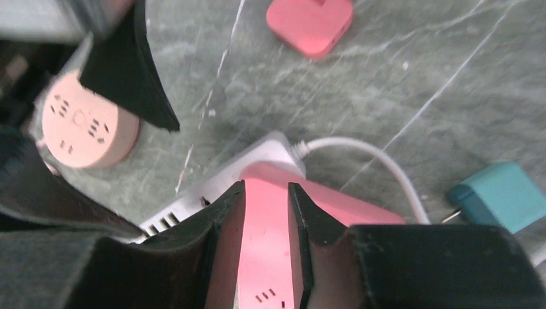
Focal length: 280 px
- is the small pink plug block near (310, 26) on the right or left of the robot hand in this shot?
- right
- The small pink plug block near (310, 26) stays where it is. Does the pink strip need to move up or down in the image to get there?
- up
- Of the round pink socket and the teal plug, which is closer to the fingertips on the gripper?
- the teal plug
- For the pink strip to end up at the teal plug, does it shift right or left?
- right
